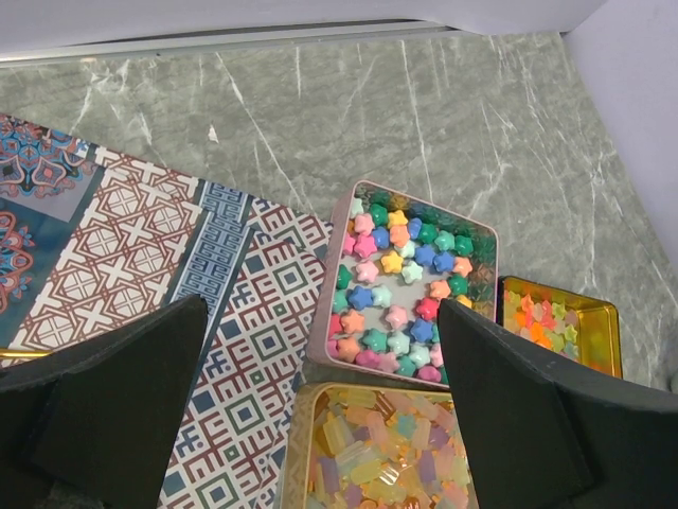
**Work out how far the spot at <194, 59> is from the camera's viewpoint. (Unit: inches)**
16.2in

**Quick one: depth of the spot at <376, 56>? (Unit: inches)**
19.8in

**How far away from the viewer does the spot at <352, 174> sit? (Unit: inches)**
17.6in

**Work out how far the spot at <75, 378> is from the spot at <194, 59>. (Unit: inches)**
16.1in

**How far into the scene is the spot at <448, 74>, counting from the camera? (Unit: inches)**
21.4in

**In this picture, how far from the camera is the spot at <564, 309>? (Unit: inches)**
19.7in

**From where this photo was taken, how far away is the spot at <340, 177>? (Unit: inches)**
17.3in

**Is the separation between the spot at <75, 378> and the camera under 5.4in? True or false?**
True

